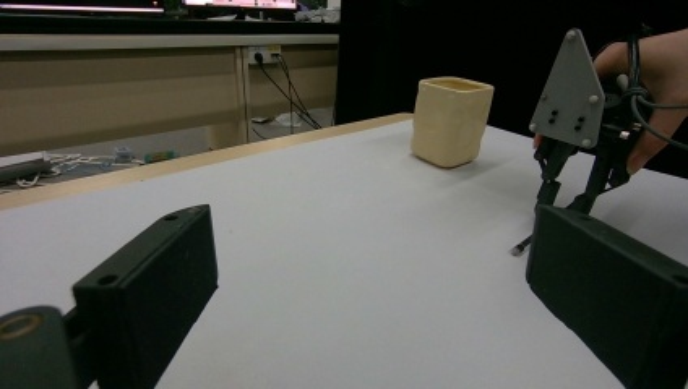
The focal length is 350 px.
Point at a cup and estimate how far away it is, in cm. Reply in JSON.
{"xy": [450, 122], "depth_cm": 46.5}
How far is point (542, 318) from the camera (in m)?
0.263
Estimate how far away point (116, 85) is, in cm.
133.2
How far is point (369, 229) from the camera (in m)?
0.354
